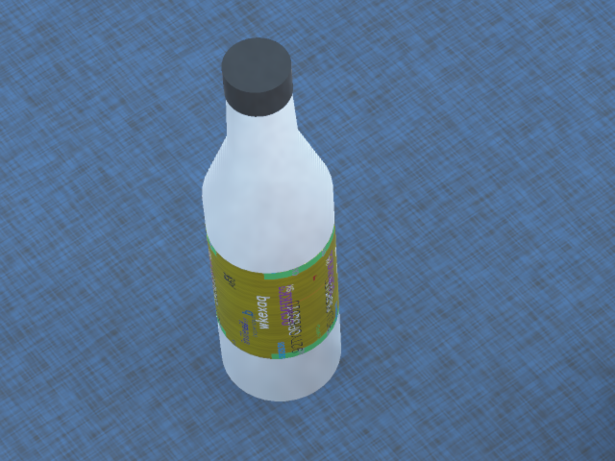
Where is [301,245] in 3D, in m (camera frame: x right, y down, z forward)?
(-0.003, 0.007, 1.172)

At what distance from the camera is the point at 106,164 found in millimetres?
1364

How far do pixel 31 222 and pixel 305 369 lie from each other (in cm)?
18.2

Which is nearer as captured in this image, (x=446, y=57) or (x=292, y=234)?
(x=292, y=234)

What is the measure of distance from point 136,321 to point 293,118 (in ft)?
0.714

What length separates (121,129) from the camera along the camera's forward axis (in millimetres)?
1377

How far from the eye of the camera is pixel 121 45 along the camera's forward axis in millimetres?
1409

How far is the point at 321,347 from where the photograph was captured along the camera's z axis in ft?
4.108

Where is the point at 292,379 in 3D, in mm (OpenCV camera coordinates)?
(-7, 73, 1262)

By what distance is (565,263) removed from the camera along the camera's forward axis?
1317mm

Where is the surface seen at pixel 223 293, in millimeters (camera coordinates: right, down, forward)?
(-40, 30, 1217)

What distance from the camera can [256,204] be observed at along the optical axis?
1.151 metres

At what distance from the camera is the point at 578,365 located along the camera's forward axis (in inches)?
50.50

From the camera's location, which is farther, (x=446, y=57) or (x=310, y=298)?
(x=446, y=57)

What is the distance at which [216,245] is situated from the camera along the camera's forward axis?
3.890ft

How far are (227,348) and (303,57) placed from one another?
208 mm

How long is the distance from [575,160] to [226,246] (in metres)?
0.254

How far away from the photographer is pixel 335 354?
1.276 meters

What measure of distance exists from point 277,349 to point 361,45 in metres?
0.232

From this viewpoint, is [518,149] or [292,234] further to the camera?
[518,149]

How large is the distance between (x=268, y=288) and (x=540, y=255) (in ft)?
0.615
